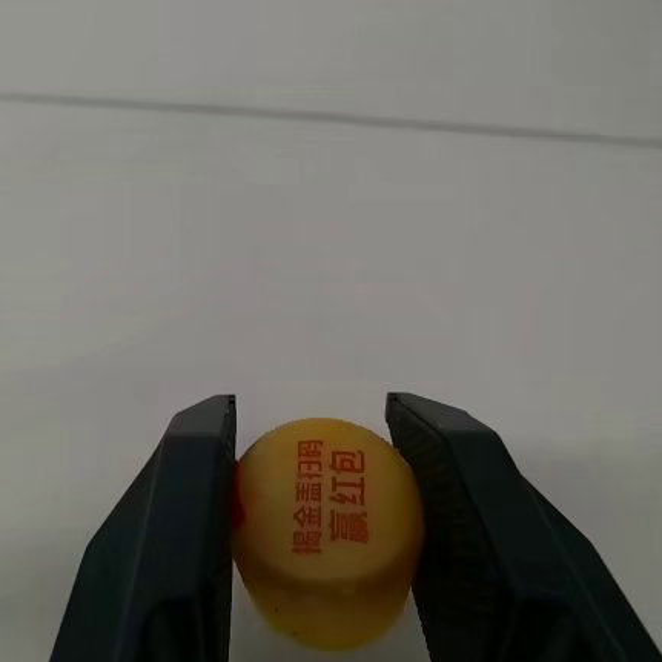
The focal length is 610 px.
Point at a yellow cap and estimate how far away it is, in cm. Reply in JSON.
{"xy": [329, 518], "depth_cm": 7.4}
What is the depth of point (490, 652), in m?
0.061
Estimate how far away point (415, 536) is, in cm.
7.6
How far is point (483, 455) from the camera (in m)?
0.073
